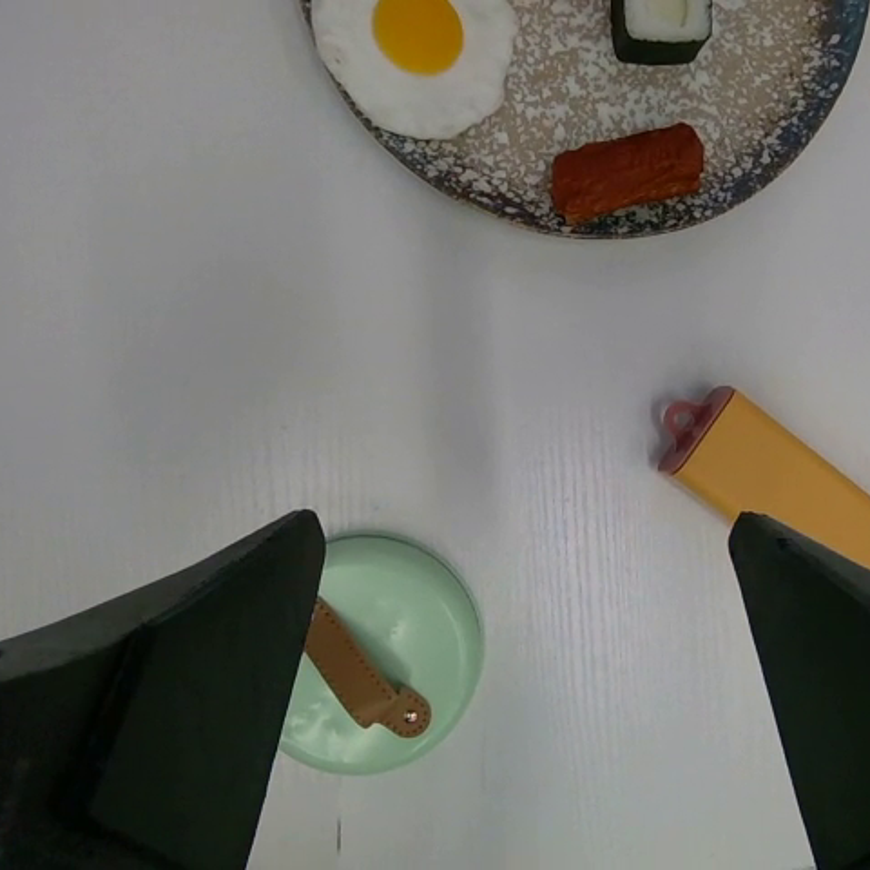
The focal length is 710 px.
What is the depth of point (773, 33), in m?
0.342
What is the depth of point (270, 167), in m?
0.319
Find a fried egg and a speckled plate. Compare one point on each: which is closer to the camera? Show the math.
Fried egg: pixel (423, 64), depth ≈ 30.8 cm
Speckled plate: pixel (765, 80), depth ≈ 34.1 cm
Compare the depths: 30.8 < 34.1
Closer to the camera: fried egg
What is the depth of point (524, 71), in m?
0.327
